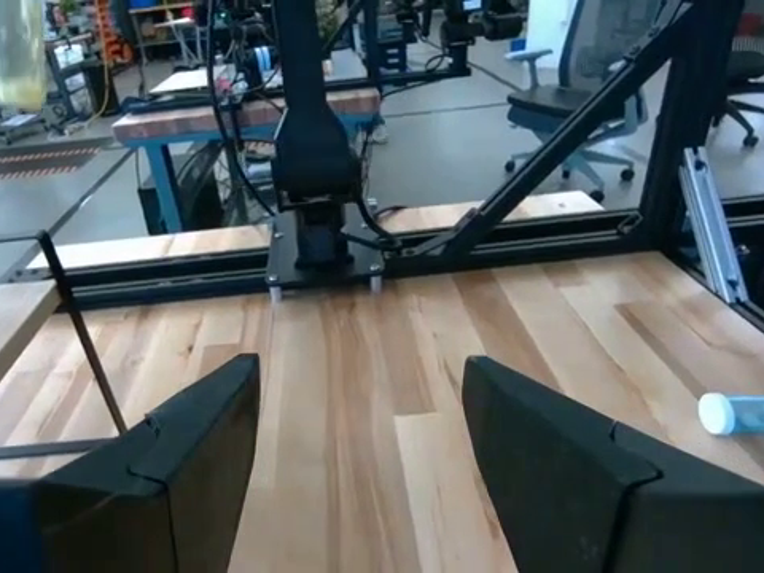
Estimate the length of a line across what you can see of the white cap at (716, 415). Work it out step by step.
True size ≈ 2.7 cm
Edge pixels: (716, 393), (716, 433)
Size in pixels = 433 - 393 = 40 px
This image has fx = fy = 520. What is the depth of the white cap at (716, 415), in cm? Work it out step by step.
Depth = focal length × true size / size in pixels = 520 × 2.7 / 40 = 35.1 cm
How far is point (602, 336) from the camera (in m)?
0.443
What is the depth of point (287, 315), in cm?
52.4
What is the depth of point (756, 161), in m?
2.784
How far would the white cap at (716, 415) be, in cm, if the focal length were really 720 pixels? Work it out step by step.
Depth = focal length × true size / size in pixels = 720 × 2.7 / 40 = 48.6 cm
